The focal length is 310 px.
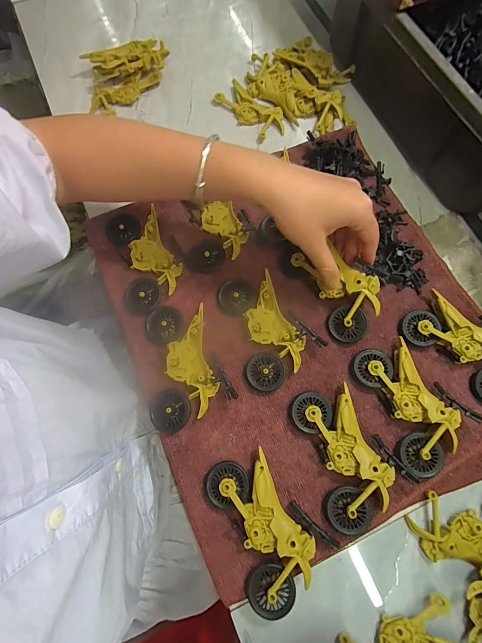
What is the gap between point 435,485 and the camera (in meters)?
0.28

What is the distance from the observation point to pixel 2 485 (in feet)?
0.54

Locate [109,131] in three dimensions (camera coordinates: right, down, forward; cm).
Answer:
(-10.2, -14.8, 24.4)

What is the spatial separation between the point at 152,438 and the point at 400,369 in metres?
0.26

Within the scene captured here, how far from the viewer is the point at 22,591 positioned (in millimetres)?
164

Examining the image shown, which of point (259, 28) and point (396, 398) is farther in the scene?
point (259, 28)

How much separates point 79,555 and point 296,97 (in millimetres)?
506

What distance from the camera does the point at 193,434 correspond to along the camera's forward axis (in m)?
0.29

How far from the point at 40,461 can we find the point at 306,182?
0.26 metres

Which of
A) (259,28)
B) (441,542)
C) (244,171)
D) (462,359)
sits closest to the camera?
(244,171)

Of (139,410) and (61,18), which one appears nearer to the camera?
(139,410)

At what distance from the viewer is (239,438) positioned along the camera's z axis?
291mm

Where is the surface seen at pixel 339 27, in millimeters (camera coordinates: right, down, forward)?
(128, -378, 405)

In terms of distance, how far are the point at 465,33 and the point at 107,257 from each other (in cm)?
47.6

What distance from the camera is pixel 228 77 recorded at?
0.42m

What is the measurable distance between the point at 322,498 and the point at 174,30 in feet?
2.03

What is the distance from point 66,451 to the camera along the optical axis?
8.13 inches

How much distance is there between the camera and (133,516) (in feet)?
0.92

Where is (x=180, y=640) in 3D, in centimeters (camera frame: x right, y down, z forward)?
(-10.4, 54.9, 54.2)

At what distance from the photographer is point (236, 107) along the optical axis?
401mm

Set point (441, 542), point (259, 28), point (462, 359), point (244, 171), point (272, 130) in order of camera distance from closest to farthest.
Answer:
point (244, 171) < point (441, 542) < point (462, 359) < point (272, 130) < point (259, 28)

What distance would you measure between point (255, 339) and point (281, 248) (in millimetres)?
103
